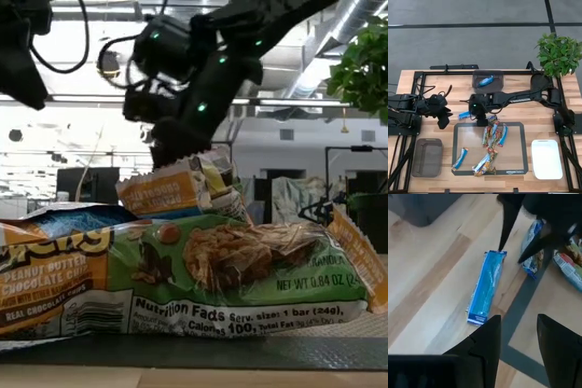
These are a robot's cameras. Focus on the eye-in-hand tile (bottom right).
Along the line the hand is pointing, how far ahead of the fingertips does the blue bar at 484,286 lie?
165 millimetres.

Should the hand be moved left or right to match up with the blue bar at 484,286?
Left.

